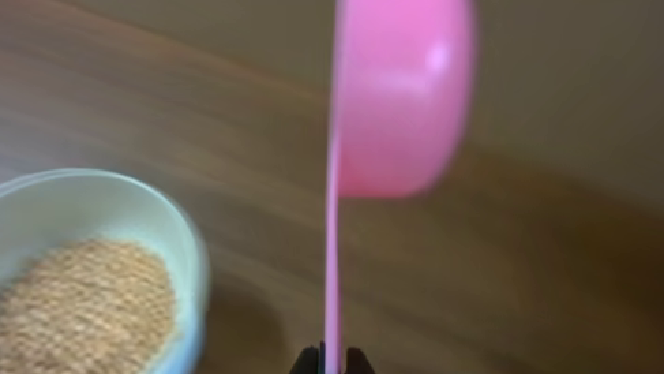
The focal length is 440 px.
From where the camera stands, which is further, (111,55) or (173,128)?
(111,55)

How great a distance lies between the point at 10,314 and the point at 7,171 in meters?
0.184

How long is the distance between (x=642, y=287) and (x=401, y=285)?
257 millimetres

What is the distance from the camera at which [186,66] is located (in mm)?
525

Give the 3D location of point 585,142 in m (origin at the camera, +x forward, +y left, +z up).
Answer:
(0.465, -0.268, 0.047)

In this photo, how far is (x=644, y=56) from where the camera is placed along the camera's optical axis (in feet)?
1.241

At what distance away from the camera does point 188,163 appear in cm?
44.8

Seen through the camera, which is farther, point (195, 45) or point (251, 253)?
point (195, 45)

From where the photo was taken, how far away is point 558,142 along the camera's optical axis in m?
0.477

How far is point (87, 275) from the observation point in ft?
1.014

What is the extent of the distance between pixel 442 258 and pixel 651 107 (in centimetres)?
23.9

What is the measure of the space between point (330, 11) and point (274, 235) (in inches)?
9.04

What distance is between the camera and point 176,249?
32.5 centimetres

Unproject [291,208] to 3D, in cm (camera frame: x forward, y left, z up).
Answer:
(43.6, 4.0, -2.1)

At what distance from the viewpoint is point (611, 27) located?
0.370m

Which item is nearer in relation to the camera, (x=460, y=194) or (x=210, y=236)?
(x=210, y=236)

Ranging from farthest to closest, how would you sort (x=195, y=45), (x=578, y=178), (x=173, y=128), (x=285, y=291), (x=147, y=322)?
(x=195, y=45)
(x=578, y=178)
(x=173, y=128)
(x=285, y=291)
(x=147, y=322)

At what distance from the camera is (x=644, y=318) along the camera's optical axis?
422mm

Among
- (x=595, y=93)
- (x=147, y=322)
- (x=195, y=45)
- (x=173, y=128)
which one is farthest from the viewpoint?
(x=195, y=45)

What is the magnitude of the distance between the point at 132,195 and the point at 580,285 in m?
0.416

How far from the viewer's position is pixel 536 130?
47.4 cm

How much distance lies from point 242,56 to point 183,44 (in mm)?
75

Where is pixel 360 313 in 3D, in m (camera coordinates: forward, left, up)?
(0.384, -0.025, -0.111)
